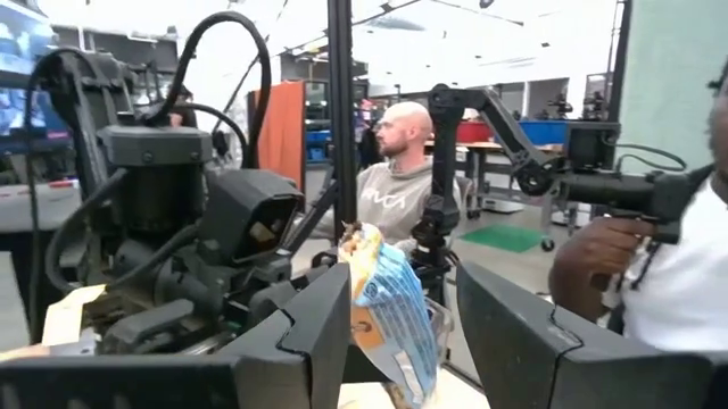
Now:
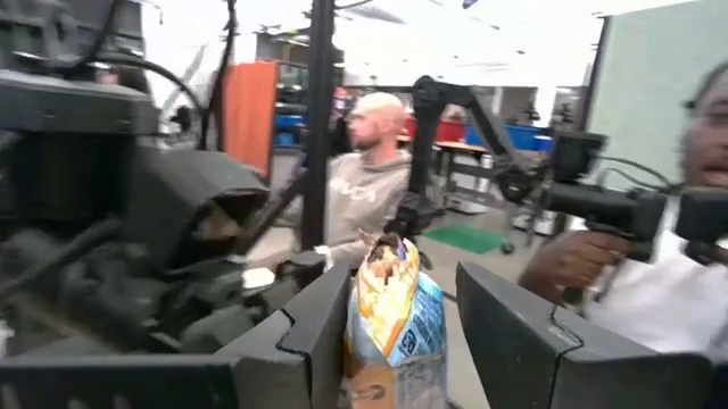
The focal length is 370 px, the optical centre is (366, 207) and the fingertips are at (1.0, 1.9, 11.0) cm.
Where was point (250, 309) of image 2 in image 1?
[294, 291]
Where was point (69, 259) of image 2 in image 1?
[162, 259]
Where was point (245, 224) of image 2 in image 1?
[288, 223]
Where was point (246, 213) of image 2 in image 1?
[288, 213]
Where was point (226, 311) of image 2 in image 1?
[279, 285]
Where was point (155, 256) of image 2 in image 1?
[224, 249]
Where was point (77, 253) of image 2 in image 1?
[167, 254]
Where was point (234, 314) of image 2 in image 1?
[285, 287]
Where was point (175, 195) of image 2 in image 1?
[237, 202]
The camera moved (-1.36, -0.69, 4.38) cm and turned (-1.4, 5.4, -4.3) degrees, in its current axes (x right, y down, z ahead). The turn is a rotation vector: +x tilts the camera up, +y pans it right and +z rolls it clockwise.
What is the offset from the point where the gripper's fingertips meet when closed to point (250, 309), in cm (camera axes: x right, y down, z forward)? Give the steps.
Same point in image 1: (294, 291)
Lens distortion: small
Corrected for the turn = (294, 291) rotated by (1.4, -5.4, 4.3) degrees = (252, 276)
Shift in y = 276 - 309 = -33 px
Pixels from centre = 276 - 207 = 69 px
Depth = (focal length * move down - pixels from centre * move ahead) / shift = (370 * (-0.69) - 69 * 4.38) / (-33) = (-255.3 - 302.22) / (-33) = -557.52 / (-33) = 16.9 cm
Right of the camera = (x - centre x) * depth / focal length = (250 - 366) * 16.9 / 370 = -5.3 cm
Down from the camera = (y - centre y) * depth / focal length = (309 - 207) * 16.9 / 370 = 4.7 cm
From the fingertips = (right, down, depth) - fingertips = (-5.3, 4.7, 16.9) - (1.0, 1.9, 11.0) = (-6.3, 2.8, 5.9) cm
Between the fingers? no
